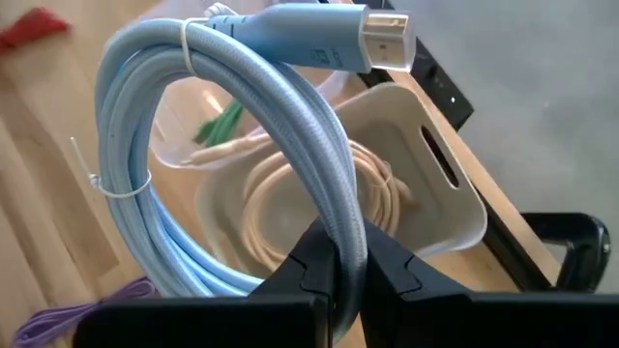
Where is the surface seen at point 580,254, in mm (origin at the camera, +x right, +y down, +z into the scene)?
(223, 68, 261)

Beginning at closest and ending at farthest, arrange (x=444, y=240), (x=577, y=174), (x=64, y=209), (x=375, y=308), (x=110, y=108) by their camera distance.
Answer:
1. (x=375, y=308)
2. (x=110, y=108)
3. (x=444, y=240)
4. (x=64, y=209)
5. (x=577, y=174)

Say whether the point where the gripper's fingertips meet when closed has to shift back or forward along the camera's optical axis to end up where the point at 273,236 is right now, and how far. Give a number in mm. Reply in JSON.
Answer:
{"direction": "forward", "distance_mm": 153}

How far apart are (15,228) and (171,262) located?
355 millimetres

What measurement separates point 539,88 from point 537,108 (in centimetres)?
7.9

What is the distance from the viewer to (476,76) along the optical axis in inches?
46.26

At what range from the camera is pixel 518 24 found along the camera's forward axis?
118.8 cm

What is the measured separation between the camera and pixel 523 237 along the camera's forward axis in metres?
0.280

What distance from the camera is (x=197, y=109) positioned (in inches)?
13.38

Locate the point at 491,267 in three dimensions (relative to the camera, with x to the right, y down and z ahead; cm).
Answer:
(16.5, 8.7, 29.2)

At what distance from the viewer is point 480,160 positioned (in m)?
1.128

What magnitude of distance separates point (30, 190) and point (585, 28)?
165.7 cm

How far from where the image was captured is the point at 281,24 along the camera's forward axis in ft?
0.260

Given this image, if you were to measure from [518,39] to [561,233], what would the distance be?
119.2 centimetres

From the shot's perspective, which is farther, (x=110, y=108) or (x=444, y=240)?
(x=444, y=240)

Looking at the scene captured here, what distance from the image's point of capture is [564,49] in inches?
45.54

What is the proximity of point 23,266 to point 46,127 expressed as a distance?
155 mm

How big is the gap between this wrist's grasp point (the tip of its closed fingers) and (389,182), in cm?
15.3

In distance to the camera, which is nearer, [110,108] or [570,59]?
[110,108]

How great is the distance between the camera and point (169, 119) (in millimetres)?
342

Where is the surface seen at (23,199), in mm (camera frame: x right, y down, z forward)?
(-325, 28, 345)

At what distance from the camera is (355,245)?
7.9cm

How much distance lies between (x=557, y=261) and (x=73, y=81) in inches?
21.36

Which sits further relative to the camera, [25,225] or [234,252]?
[25,225]

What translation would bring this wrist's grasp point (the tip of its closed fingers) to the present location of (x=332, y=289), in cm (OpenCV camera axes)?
(-0.7, 0.5, -4.5)

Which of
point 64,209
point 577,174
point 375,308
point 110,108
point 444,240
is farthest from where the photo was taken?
point 577,174

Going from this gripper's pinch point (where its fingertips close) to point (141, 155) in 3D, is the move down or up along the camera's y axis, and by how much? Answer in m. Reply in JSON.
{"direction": "up", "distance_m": 0.025}
